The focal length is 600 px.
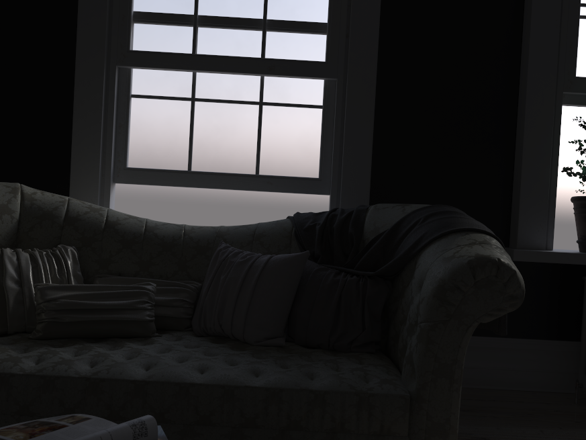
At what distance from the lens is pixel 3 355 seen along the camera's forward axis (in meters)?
2.31

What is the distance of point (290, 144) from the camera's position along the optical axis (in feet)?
12.4

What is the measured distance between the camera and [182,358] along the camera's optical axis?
2434 mm

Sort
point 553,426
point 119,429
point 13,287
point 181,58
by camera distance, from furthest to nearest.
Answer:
point 181,58, point 553,426, point 13,287, point 119,429

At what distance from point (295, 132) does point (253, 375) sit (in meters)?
1.89

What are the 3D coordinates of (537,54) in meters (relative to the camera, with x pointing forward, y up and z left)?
(3.64, 1.02, -1.51)

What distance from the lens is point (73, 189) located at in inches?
145

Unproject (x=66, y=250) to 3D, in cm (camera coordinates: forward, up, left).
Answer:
(299, -15, 113)

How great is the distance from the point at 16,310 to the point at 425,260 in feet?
5.91

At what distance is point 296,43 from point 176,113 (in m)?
0.87

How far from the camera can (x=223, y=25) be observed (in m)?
3.72

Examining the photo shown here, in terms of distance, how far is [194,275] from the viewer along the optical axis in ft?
10.2

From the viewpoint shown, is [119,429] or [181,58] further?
[181,58]

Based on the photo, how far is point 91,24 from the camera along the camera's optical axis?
3.66m

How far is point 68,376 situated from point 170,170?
1805mm

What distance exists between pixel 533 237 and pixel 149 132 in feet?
8.18

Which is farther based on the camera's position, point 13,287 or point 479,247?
point 13,287

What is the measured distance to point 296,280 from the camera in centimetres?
278

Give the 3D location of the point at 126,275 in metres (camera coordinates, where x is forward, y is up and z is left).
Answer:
(3.09, -0.29, 0.86)

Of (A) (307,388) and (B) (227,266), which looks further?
(B) (227,266)

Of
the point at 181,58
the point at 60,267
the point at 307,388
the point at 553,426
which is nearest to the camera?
the point at 307,388

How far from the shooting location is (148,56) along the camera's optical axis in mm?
3697

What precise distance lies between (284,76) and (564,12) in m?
1.78
